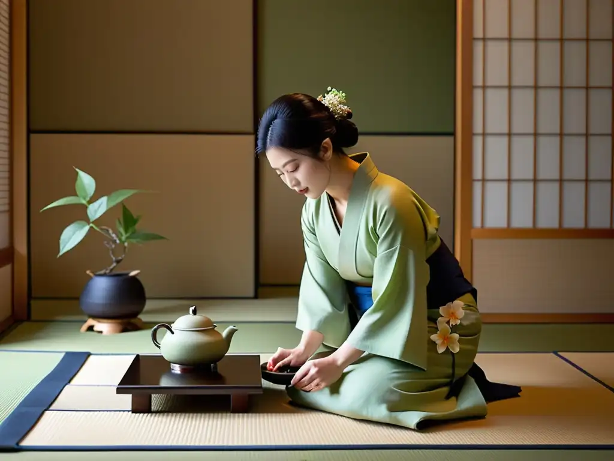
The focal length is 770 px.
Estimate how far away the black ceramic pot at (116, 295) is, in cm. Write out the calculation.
Edge pixels: (79, 296), (145, 296)
True span ≈ 32.5 cm
Span in pixels = 145 − 79 = 66 px
Distance from the camera = focal length × true span / span in pixels = 770 × 32.5 / 66 = 379.2 cm
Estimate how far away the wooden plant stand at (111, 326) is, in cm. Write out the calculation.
Edge pixels: (81, 326), (143, 326)
True span ≈ 30.5 cm
Span in pixels = 143 − 81 = 62 px
Distance from the camera = focal length × true span / span in pixels = 770 × 30.5 / 62 = 378.8 cm
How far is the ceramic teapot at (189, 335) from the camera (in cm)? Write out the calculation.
Edge pixels: (174, 371), (235, 326)
True span ≈ 24.3 cm
Span in pixels = √((235 − 174)² + (371 − 326)²) = 76 px
Distance from the camera = focal length × true span / span in pixels = 770 × 24.3 / 76 = 246.2 cm
